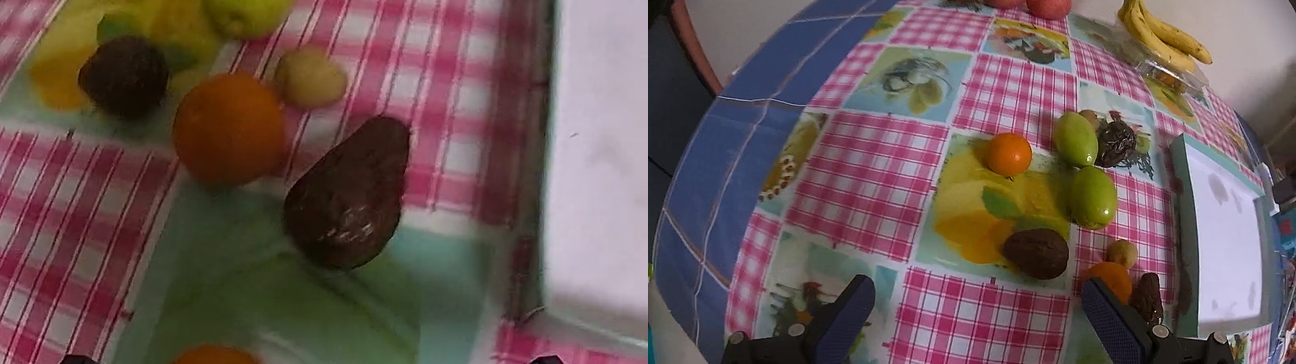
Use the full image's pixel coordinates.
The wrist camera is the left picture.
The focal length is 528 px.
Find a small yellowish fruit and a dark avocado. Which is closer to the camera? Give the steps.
Small yellowish fruit: pixel (308, 80), depth ≈ 17.0 cm
Dark avocado: pixel (351, 194), depth ≈ 14.1 cm
Compare the depths: 14.1 < 17.0
Closer: dark avocado
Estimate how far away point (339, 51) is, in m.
0.196
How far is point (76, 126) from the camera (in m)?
0.205
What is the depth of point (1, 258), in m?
0.186
